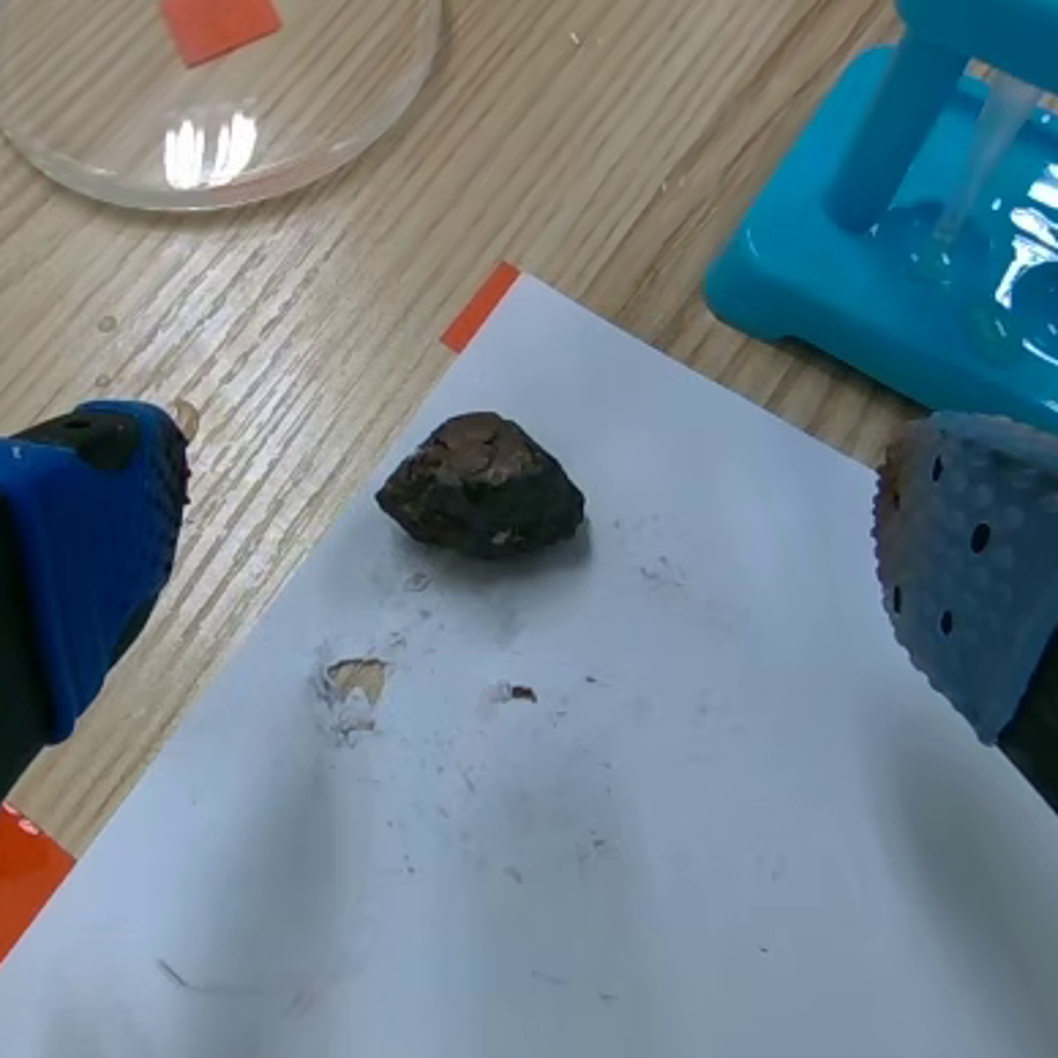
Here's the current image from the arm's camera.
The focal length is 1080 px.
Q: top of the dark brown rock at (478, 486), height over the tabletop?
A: Roughly 2.1 centimetres.
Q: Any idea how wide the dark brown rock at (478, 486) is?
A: Roughly 2.2 centimetres.
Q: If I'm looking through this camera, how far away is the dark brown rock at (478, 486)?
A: Roughly 14.6 centimetres.
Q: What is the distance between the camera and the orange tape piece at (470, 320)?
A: Roughly 18.0 centimetres.
